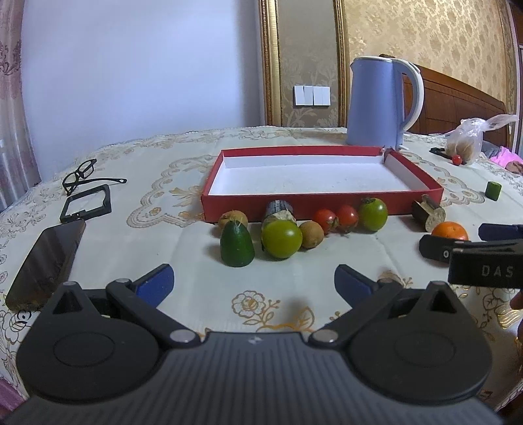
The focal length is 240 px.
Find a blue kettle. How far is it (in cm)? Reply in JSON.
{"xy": [376, 121], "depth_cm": 48.6}
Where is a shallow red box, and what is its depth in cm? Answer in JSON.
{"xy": [311, 177], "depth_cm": 37.5}
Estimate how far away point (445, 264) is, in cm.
18.2
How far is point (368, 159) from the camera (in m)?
0.422
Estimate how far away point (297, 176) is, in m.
0.381
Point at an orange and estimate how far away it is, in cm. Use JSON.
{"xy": [447, 229], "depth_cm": 18.2}
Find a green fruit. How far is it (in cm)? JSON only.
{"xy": [237, 250], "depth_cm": 20.2}
